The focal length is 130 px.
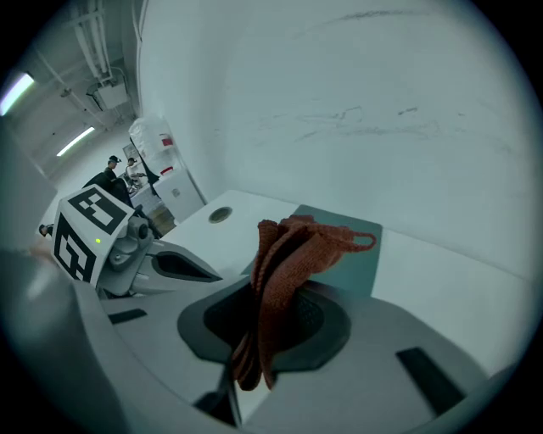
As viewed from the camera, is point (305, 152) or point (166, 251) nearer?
point (166, 251)

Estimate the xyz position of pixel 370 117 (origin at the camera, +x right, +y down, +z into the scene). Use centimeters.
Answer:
(13.0, -12.5, 11.8)

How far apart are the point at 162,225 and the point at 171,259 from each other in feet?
9.870

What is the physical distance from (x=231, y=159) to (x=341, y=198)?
34.3 centimetres

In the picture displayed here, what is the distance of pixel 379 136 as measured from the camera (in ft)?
0.406

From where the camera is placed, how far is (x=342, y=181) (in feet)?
0.649

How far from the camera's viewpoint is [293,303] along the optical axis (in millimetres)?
73

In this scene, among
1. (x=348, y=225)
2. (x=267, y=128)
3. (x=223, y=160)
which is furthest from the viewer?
(x=223, y=160)

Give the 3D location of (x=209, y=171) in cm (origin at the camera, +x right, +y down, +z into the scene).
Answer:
(-29.5, -20.3, 57.4)

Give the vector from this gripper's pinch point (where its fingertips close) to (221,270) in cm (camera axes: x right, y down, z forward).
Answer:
(-7.3, 4.1, 8.5)

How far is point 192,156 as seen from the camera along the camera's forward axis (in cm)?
64.2

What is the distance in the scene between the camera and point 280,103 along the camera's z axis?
0.613 feet

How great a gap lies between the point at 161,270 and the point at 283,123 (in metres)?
0.289

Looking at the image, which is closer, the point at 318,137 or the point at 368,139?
the point at 368,139

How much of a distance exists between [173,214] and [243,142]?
949 millimetres

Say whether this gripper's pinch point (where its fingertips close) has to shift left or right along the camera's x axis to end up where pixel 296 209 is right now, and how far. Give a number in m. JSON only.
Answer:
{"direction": "right", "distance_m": 0.057}

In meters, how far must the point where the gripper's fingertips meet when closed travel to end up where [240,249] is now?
0.122

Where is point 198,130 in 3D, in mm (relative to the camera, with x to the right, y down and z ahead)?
(-299, -340, 434)

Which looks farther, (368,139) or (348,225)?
(348,225)

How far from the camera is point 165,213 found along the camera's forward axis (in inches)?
103.97

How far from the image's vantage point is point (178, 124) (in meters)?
0.535

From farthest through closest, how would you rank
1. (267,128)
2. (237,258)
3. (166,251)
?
(267,128)
(237,258)
(166,251)

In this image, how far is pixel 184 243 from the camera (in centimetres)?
26.6

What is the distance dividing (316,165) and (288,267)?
196 millimetres

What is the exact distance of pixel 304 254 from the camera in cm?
7.9

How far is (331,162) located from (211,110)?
0.379m

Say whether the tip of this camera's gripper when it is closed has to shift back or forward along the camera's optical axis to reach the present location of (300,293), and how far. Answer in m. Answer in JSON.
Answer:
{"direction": "back", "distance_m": 0.039}
